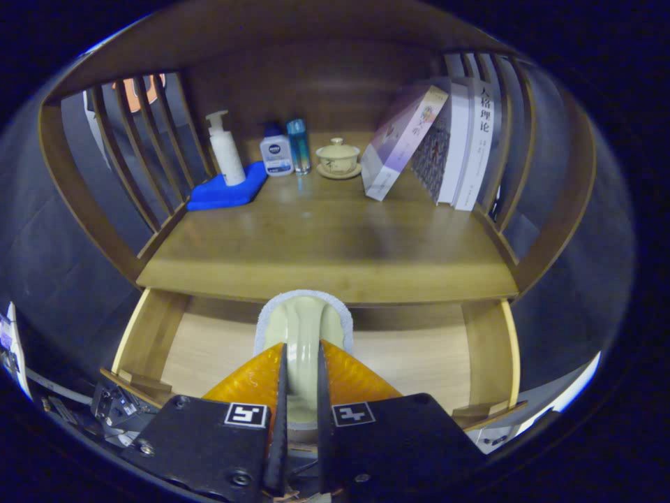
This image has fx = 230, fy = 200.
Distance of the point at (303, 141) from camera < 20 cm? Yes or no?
no
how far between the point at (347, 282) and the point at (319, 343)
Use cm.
approx. 11.5 cm
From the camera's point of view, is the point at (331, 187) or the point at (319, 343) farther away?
the point at (331, 187)
